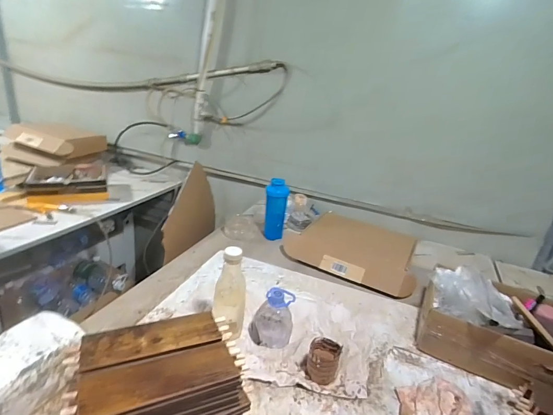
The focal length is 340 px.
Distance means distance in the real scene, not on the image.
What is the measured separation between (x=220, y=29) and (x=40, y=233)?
3.625 ft

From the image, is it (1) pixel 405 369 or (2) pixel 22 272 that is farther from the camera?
(2) pixel 22 272

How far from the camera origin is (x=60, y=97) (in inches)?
86.32

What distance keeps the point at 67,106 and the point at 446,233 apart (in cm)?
231.9

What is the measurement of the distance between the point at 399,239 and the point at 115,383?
0.99 metres

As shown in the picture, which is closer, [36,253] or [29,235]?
[29,235]

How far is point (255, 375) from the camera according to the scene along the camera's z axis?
28.47 inches

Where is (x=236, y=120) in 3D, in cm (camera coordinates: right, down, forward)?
(-19.0, -41.3, 163.4)

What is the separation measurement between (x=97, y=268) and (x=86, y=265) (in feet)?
0.17

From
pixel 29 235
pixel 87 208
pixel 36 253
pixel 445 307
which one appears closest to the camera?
pixel 445 307

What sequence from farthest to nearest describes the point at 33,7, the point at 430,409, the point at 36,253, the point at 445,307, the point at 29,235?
the point at 33,7 > the point at 36,253 > the point at 29,235 > the point at 445,307 > the point at 430,409

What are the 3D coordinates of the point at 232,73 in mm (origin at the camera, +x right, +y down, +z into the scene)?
(-198, -610, 1566)

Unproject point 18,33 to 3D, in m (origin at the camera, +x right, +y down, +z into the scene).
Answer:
(-1.553, -1.050, 2.069)

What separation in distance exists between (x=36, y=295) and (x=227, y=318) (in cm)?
116.6

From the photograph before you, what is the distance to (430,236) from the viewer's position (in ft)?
4.68

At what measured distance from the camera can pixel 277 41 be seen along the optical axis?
5.133ft

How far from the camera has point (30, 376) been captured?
0.58 m

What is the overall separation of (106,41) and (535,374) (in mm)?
2330

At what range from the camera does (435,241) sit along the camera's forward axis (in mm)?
1409

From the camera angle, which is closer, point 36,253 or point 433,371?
point 433,371

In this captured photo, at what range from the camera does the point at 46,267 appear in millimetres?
1583

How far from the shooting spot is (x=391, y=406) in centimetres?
68.8

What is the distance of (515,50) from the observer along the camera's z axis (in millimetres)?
1429
